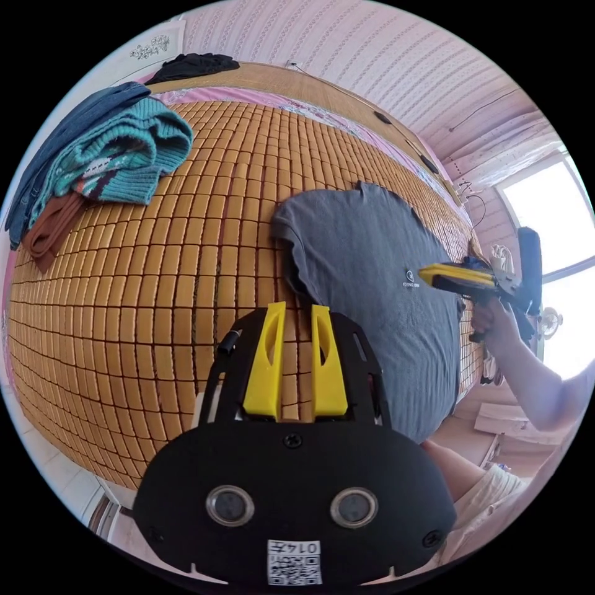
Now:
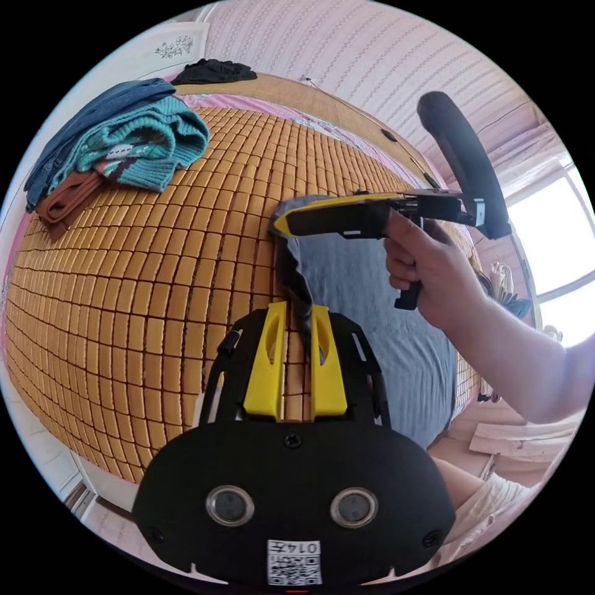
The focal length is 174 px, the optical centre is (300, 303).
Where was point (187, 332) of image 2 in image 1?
[197, 355]
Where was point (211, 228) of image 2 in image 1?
[206, 240]
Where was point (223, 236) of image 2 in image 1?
[220, 248]
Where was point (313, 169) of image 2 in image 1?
[309, 161]
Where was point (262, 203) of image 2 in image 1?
[258, 206]
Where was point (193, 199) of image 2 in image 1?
[183, 209]
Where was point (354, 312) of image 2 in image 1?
[362, 311]
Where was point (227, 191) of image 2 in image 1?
[219, 196]
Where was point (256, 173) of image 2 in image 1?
[248, 171]
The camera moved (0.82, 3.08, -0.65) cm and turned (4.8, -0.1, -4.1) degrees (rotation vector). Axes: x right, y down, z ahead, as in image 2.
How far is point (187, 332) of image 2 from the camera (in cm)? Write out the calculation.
In image 1: (197, 355)
Lens distortion: too large to triangulate
Depth by eye ≈ 16.9 cm
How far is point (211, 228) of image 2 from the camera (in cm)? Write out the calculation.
In image 1: (206, 240)
Lens distortion: too large to triangulate
Depth by eye ≈ 20.6 cm
